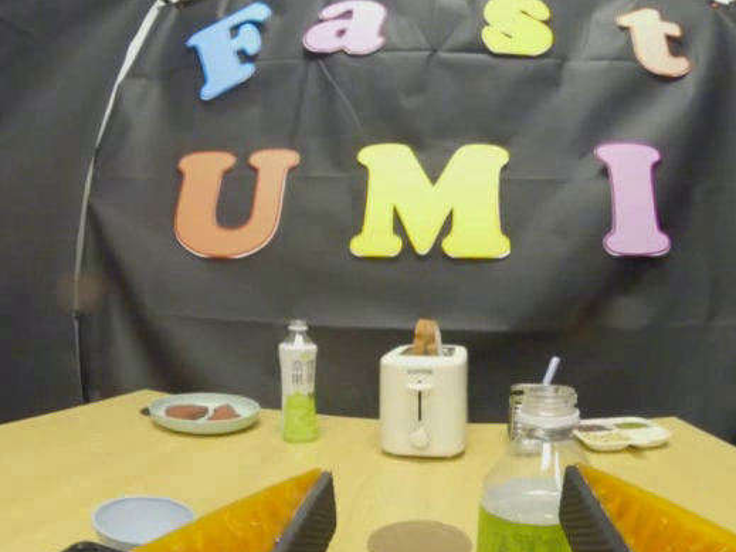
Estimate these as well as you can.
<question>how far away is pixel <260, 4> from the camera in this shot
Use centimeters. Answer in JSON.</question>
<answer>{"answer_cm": 115.8}</answer>
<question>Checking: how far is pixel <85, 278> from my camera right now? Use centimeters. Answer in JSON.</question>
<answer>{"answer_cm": 107.6}</answer>
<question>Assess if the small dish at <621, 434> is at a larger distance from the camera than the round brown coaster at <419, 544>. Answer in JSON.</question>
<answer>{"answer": true}</answer>
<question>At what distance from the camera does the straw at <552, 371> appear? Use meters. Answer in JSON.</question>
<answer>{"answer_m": 0.694}</answer>
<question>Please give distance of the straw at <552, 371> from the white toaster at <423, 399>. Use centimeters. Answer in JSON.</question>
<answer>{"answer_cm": 24.3}</answer>
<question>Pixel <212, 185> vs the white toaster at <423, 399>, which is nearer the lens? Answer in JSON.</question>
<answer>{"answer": "white toaster at <423, 399>"}</answer>
